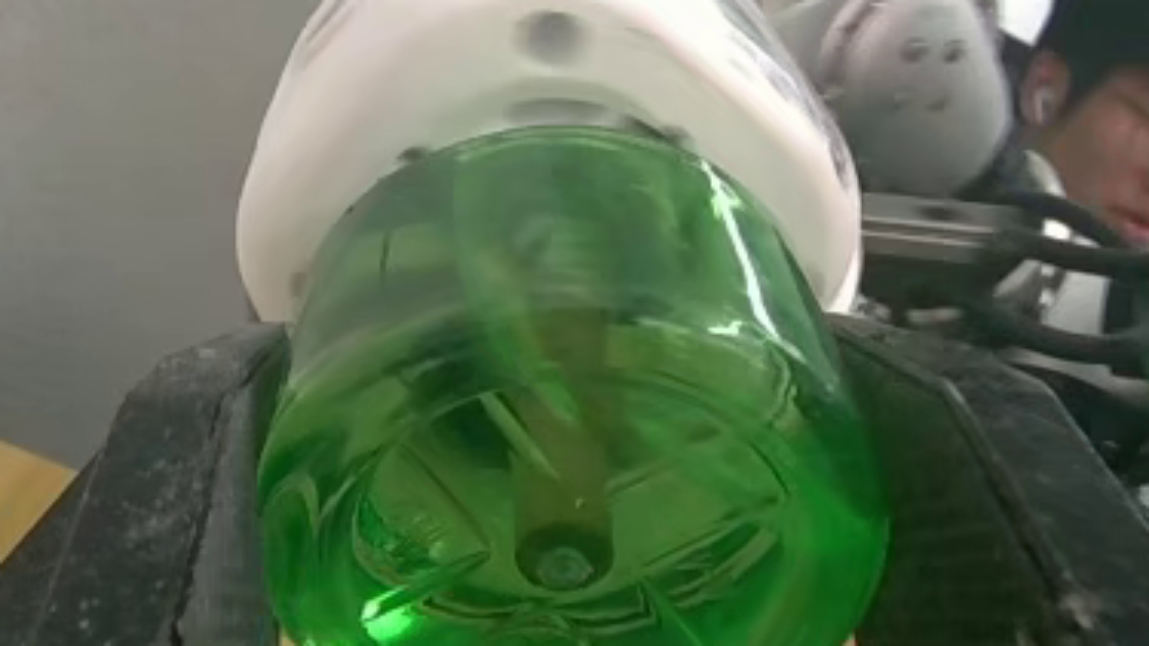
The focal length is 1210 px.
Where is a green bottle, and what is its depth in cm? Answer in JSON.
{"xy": [571, 509], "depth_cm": 8.2}
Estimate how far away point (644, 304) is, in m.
0.074
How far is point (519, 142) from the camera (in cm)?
9.4
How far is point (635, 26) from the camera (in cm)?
10.0
